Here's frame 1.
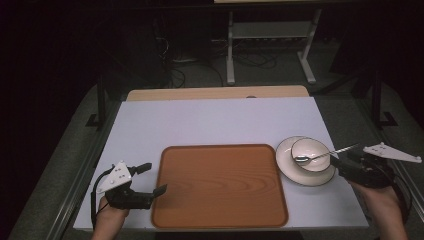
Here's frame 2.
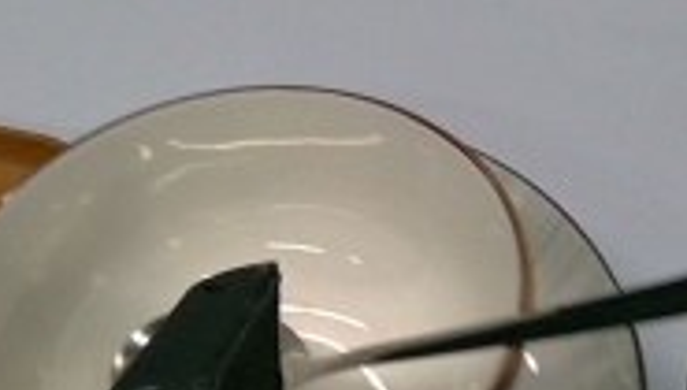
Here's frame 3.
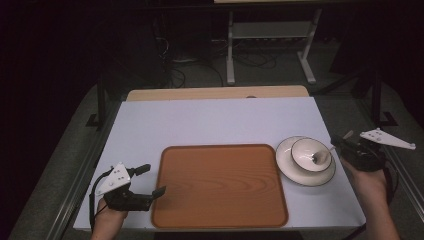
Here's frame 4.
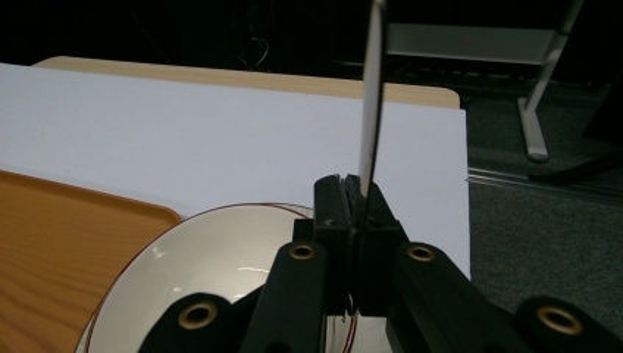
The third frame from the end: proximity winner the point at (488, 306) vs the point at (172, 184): The point at (488, 306).
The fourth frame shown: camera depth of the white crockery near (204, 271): 7 inches.
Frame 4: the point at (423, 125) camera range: 14 inches.
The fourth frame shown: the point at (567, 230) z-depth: 43 inches.
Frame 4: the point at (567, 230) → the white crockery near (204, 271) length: 52 inches.
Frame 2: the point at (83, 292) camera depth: 7 inches.
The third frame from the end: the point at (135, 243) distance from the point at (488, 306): 3 inches.
